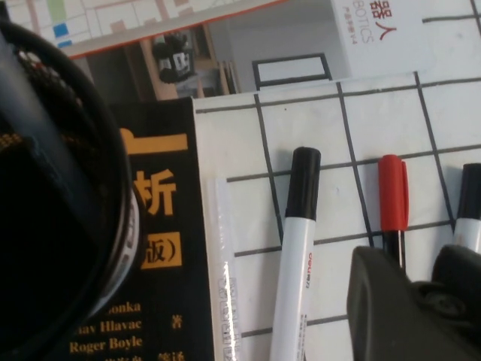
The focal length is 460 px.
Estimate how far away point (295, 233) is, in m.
0.228
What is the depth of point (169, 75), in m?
0.250
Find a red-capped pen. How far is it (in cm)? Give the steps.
Position in the image: (393, 174)
Endpoints: (380, 212), (408, 211)
Size in the image = sqrt((408 - 380)**2 + (212 - 211)**2) = 28 px
Actual size ~ 1.5 cm
Distance = focal length * actual size / size in the image = 460 * 1.5 / 28 = 24.6 cm
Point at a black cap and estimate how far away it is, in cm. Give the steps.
Position in the image: (306, 158)
Endpoints: (300, 217), (308, 147)
Size in the image = sqrt((308 - 300)**2 + (217 - 147)**2) = 70 px
Actual size ~ 3.7 cm
Distance = focal length * actual size / size in the image = 460 * 3.7 / 70 = 24.3 cm
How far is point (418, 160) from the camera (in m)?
0.258
